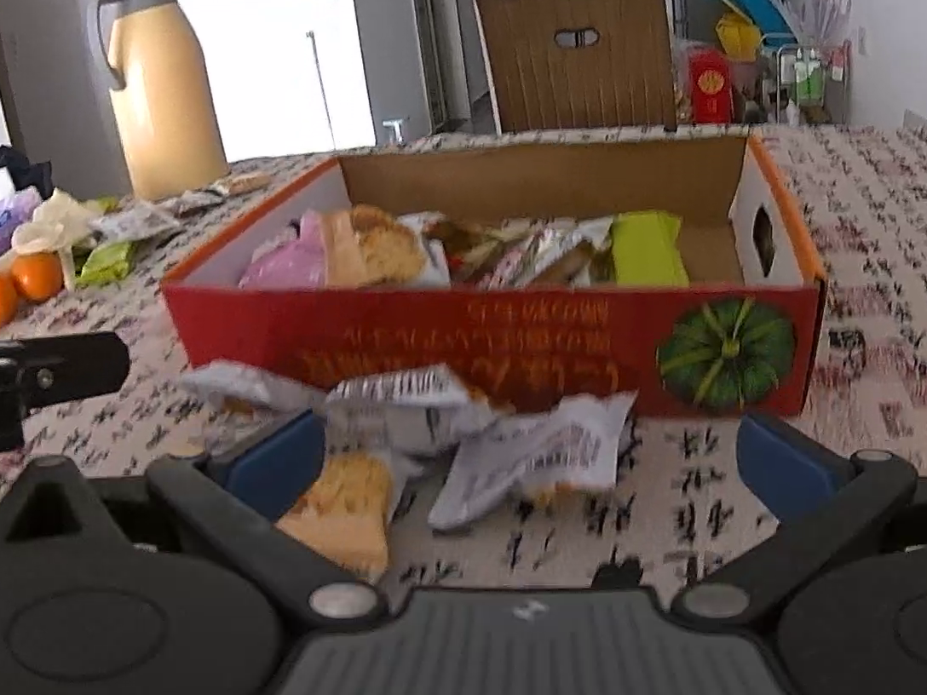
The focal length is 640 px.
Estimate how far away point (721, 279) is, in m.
0.386
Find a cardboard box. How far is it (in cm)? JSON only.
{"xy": [571, 56], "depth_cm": 123.6}
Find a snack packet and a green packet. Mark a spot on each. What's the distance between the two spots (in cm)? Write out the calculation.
Snack packet: pixel (424, 410), depth ~ 22.5 cm
Green packet: pixel (647, 255), depth ~ 32.6 cm
Difference across the image ~ 11.4 cm
Depth difference = 32.6 - 22.5 = 10.1 cm
Distance = sqrt(difference across the image**2 + depth difference**2) = sqrt(11.4**2 + 10.1**2) = 15.2 cm
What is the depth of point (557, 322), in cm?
25.8
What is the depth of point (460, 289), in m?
0.258
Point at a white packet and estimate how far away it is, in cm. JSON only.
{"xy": [571, 445], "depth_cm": 21.8}
